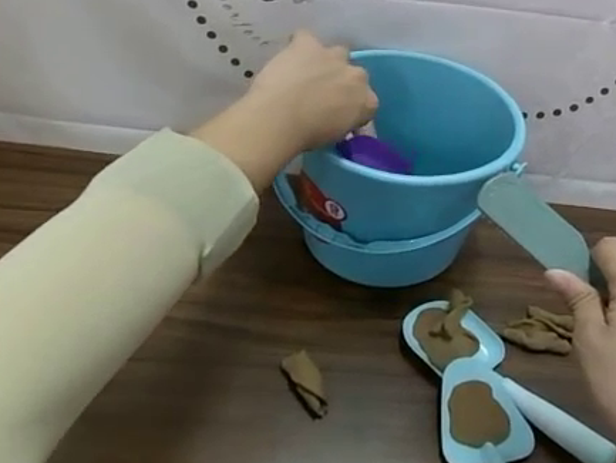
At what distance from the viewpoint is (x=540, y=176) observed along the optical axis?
73.1 centimetres

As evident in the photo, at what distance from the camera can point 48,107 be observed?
0.751 meters

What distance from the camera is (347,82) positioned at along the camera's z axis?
19.14 inches

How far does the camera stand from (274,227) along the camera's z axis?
0.676 m

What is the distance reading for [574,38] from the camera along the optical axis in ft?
2.023

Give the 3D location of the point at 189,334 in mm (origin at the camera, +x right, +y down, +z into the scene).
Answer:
(-93, 89, 617)

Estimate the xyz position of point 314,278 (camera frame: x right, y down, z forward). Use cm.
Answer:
(0.8, 4.5, 65.3)

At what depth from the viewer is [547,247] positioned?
0.420 m

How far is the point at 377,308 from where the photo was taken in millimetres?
630

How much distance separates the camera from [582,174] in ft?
2.403

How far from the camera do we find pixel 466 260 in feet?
2.190
